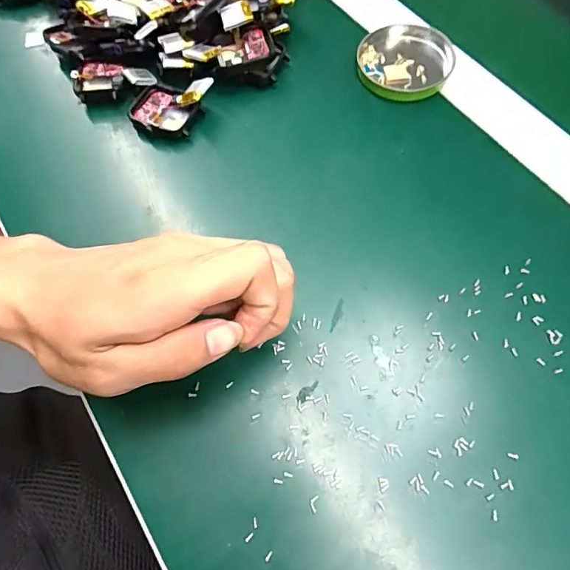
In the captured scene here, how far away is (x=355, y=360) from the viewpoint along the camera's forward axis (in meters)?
0.236

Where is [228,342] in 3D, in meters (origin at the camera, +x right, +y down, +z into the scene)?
(-0.023, 0.024, 0.181)

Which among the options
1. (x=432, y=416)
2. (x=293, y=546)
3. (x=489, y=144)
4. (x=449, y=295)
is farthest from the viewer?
(x=489, y=144)

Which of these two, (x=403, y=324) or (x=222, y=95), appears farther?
(x=222, y=95)

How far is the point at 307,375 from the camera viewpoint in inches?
9.20

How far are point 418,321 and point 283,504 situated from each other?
0.389 feet

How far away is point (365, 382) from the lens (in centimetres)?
23.1

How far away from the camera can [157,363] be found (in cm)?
16.8

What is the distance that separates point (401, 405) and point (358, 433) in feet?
0.088

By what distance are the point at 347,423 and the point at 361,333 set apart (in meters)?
0.050

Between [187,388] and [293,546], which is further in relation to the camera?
[187,388]

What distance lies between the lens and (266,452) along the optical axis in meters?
0.218

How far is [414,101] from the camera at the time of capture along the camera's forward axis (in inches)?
12.33

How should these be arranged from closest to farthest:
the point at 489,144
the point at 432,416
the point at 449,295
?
1. the point at 432,416
2. the point at 449,295
3. the point at 489,144

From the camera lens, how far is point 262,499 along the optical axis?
20.9 cm

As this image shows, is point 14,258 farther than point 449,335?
No

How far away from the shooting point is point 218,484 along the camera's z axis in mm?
214

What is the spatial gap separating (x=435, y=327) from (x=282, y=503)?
12.1 cm

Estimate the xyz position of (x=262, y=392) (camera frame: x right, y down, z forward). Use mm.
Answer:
(-12, 57, 230)

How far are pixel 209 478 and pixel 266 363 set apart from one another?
0.064m

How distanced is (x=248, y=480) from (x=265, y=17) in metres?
0.306

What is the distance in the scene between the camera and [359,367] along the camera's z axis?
0.769 ft

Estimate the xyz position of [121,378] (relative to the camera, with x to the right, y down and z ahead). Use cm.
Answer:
(-6.4, 3.6, 16.8)
